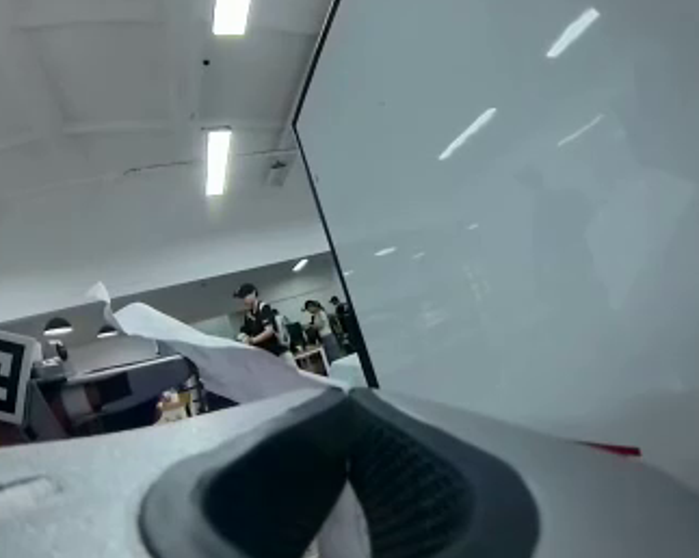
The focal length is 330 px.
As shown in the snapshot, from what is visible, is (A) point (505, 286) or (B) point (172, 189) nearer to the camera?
(A) point (505, 286)

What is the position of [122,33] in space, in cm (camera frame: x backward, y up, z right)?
(-198.5, 204.6, -199.8)

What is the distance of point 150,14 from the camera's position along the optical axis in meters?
1.928

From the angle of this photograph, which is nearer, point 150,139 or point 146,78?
point 146,78

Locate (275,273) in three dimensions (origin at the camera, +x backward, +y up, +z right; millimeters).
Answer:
(-5240, 74, -1193)

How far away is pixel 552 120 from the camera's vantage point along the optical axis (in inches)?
9.97

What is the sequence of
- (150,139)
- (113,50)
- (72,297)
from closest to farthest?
(113,50), (150,139), (72,297)

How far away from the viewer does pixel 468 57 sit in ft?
1.014

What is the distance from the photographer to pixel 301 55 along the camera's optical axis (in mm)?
2824

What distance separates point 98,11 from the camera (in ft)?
5.622

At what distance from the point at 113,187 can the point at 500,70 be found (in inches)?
201.78

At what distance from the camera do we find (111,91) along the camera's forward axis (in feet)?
8.145

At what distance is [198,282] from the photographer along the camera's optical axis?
174.74 inches

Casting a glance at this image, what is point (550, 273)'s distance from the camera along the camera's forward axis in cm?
31.0

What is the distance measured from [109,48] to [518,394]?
3.602 meters

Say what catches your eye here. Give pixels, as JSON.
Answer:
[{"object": "paper", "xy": [330, 552]}]

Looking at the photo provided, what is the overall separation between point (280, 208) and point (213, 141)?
93.11 inches

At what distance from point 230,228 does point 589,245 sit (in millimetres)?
4820
